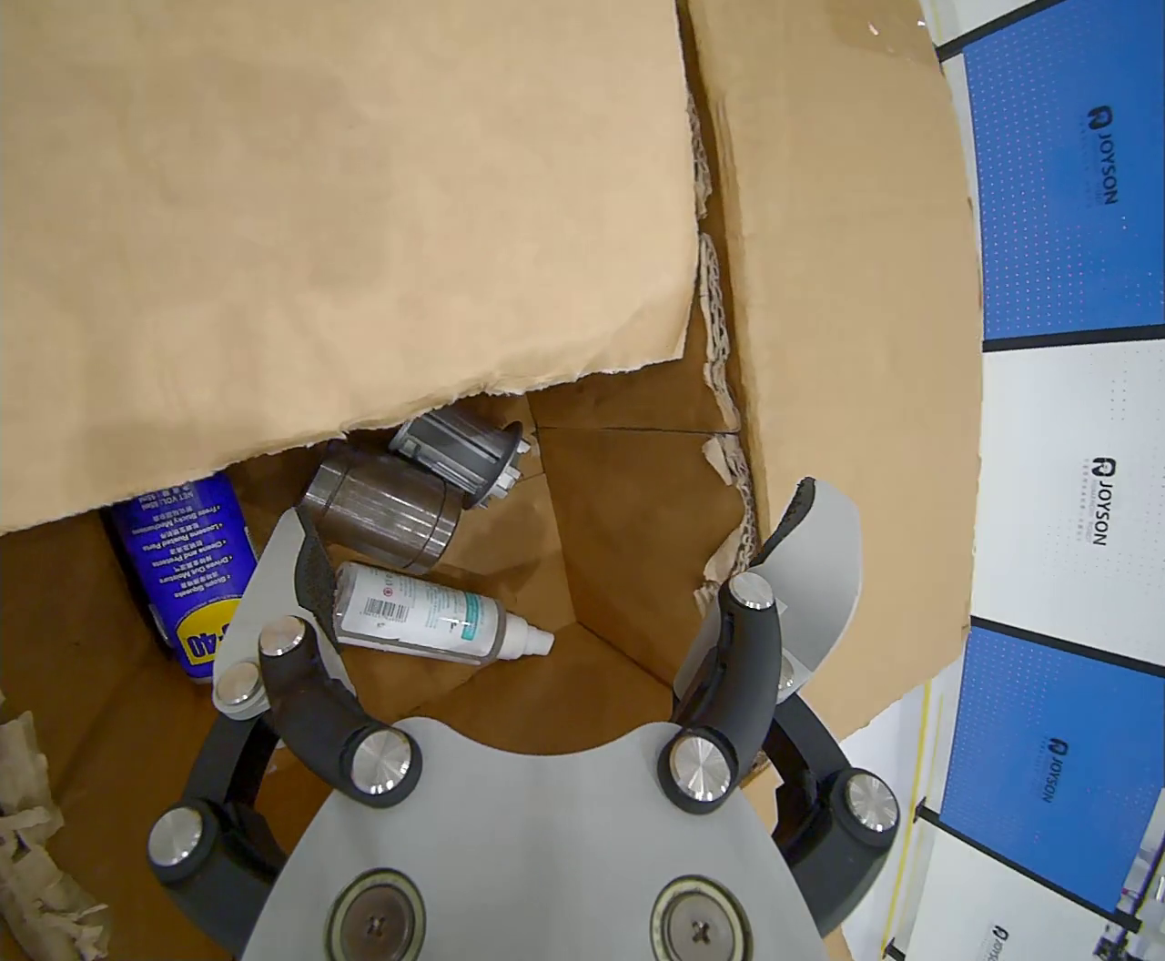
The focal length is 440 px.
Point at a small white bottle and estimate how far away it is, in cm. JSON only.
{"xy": [428, 622], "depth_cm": 22.8}
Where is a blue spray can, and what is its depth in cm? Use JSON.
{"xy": [196, 581], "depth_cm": 17.7}
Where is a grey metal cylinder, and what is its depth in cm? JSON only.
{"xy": [386, 509], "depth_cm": 20.3}
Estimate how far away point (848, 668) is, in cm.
17.9
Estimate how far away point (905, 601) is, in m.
0.18
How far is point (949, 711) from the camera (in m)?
2.34
